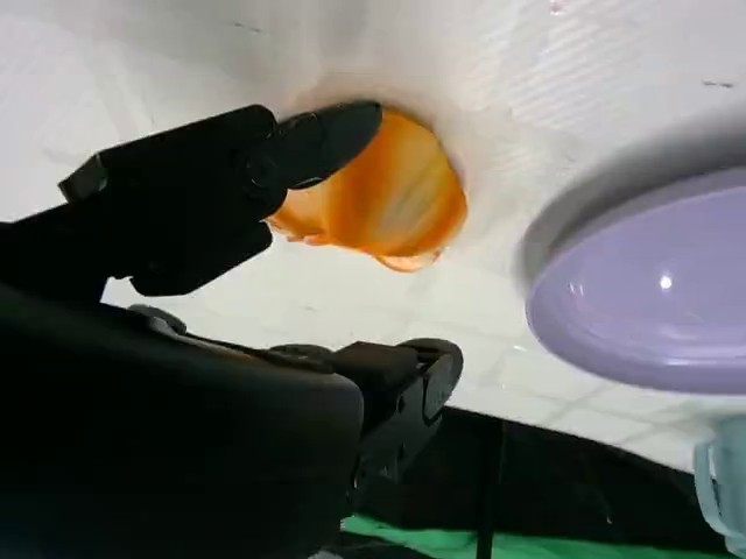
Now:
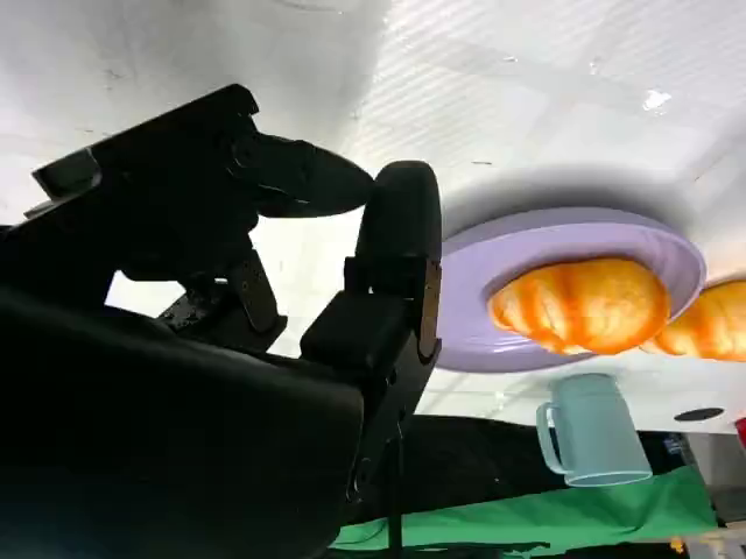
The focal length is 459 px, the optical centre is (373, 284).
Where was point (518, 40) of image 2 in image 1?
out of view
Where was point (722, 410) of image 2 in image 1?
out of view
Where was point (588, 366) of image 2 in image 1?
out of view
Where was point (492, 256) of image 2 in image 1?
[690, 231]
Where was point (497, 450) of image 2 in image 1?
[613, 486]
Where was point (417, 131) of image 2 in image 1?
[633, 30]
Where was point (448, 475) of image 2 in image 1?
[551, 502]
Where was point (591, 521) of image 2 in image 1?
out of view
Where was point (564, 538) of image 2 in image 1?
out of view
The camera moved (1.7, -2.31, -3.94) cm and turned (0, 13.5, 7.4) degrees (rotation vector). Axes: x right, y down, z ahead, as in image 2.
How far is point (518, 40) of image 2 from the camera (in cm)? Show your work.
Same point in image 1: out of view, so can't triangulate
Depth by eye ≈ 16.7 cm
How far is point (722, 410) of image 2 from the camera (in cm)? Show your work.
Same point in image 1: out of view, so can't triangulate
Depth by eye ≈ 58.1 cm
